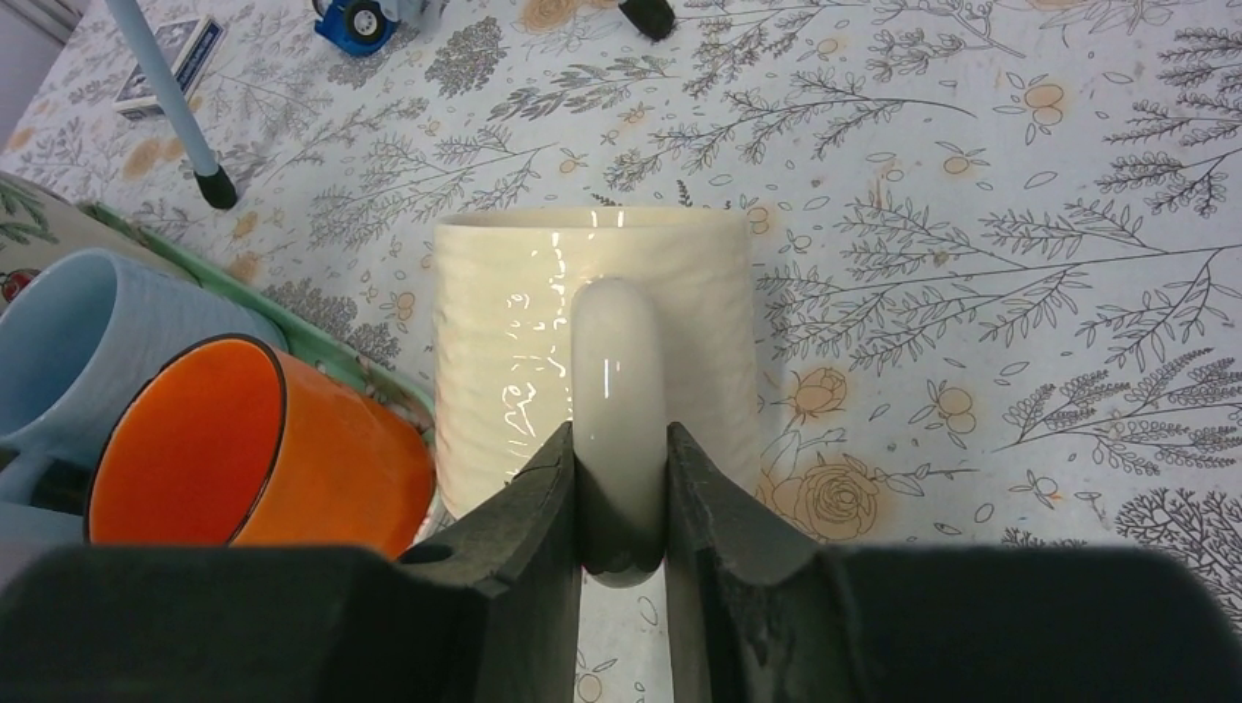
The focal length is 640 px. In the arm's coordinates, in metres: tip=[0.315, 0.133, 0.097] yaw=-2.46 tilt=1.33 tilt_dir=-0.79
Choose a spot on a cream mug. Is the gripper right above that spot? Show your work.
Cream mug: at (596, 308)
Where the gripper would land: (623, 436)
Offset right in the image ≈ 0.009 m, ignoring height (the point only appears left of the landing spot because of the viewpoint)
Offset up in the image ≈ 0.014 m
Image right, in the arm's axes = (cos(yaw), sin(yaw)) = (cos(-2.46), sin(-2.46)) = (-0.777, -0.630)
Image up, in the arm's axes = (-sin(yaw), cos(yaw)) = (0.630, -0.777)
Move = offset right × image right + offset up × image up = 0.009 × (-0.777, -0.630) + 0.014 × (0.630, -0.777) = (0.002, -0.017) m
New position = tip + move = (0.315, 0.133) + (0.002, -0.017) = (0.317, 0.116) m
Length of the move = √(0.002² + (-0.017)²) = 0.017 m
Lined up (within 0.02 m)? 0.017 < 0.02, so yes
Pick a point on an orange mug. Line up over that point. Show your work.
Orange mug: at (217, 453)
Where the gripper would land: (623, 436)
Offset right in the image ≈ -0.190 m
Offset up in the image ≈ 0.026 m, ignoring height (the point only appears below the landing spot because of the viewpoint)
Image right, in the arm's axes = (cos(yaw), sin(yaw)) = (cos(-2.46), sin(-2.46)) = (-0.777, -0.630)
Image up, in the arm's axes = (-sin(yaw), cos(yaw)) = (0.630, -0.777)
Move = offset right × image right + offset up × image up = -0.190 × (-0.777, -0.630) + 0.026 × (0.630, -0.777) = (0.164, 0.099) m
New position = tip + move = (0.315, 0.133) + (0.164, 0.099) = (0.479, 0.232) m
Length of the move = √(0.164² + 0.099²) = 0.192 m
Lined up before the move (within 0.02 m)? 0.192 ≥ 0.02, so no
